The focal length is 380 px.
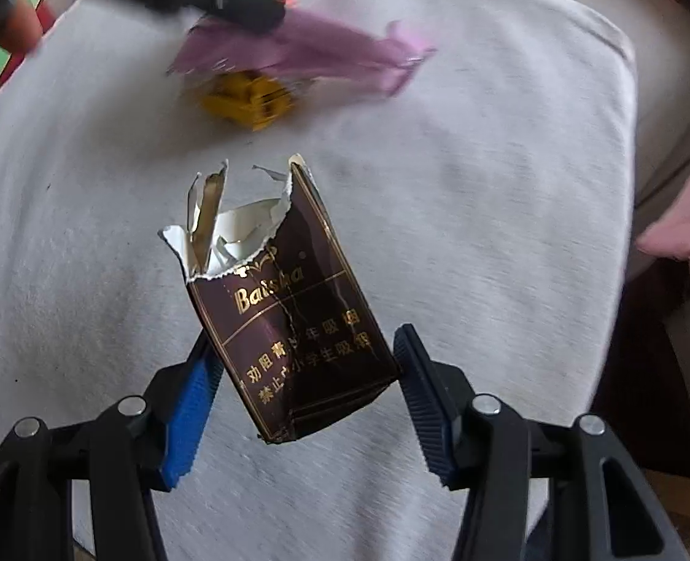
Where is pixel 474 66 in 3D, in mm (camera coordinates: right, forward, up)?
(91, 213, 139)

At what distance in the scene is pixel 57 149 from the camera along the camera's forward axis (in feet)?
0.66

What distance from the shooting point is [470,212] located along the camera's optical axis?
190mm

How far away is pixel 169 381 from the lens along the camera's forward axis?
8.5cm

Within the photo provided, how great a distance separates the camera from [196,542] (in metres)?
0.15

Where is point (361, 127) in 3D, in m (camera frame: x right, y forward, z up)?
(0.010, 0.202, 0.086)

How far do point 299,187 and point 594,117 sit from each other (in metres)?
0.23

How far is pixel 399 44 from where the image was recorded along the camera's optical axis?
15.3cm

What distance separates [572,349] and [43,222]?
33.0 centimetres

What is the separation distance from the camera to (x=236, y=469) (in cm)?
16.2

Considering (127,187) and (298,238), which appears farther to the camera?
(127,187)

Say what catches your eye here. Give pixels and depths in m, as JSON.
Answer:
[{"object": "towel-covered counter", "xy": [496, 220], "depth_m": 0.189}]

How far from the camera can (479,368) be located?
0.17 metres

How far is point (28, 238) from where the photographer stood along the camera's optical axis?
0.615ft

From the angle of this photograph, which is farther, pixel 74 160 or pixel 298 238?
pixel 74 160

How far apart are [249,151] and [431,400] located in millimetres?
169

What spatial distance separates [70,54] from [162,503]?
359 mm

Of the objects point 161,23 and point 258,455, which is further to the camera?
point 161,23
